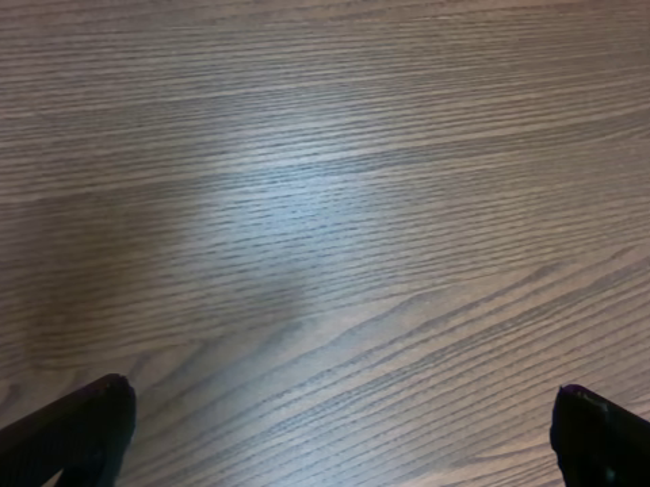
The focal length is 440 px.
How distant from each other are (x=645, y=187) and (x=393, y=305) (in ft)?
0.730

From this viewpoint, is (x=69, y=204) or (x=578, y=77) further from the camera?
(x=578, y=77)

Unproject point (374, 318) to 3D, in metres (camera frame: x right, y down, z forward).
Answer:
(0.031, 0.047, 0.273)

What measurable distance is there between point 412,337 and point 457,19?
8.16 inches

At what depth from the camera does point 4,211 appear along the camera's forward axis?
22.5 centimetres

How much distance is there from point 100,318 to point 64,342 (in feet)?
0.069

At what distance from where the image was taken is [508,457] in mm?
301

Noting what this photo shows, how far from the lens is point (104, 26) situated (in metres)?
0.232

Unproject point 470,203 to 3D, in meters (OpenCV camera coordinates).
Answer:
(0.096, -0.026, 0.286)

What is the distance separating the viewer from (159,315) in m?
0.244

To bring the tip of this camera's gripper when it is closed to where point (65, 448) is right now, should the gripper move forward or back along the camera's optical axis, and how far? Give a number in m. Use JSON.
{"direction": "back", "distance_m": 0.019}

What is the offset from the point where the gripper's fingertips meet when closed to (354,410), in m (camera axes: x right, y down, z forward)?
(0.014, 0.070, 0.177)

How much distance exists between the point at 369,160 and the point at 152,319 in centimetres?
15.4

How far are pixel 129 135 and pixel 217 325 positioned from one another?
4.43 inches

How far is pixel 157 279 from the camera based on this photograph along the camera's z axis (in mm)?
243

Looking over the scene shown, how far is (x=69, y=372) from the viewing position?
0.234 m

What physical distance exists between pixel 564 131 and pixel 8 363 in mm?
365

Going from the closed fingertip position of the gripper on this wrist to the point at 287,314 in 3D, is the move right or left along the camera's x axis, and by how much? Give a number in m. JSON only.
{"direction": "left", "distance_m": 0.025}

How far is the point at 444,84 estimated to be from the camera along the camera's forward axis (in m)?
0.279

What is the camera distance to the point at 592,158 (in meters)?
0.309

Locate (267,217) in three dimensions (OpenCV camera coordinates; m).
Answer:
(-0.033, -0.015, 0.256)

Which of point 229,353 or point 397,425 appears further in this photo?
point 397,425

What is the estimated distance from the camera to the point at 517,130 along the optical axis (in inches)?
11.54

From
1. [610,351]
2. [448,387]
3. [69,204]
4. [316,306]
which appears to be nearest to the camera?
[69,204]

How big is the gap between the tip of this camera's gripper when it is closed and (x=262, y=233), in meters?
0.170

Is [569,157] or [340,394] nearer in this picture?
[340,394]

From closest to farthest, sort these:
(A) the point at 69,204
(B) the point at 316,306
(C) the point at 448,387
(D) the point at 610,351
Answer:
(A) the point at 69,204
(B) the point at 316,306
(C) the point at 448,387
(D) the point at 610,351
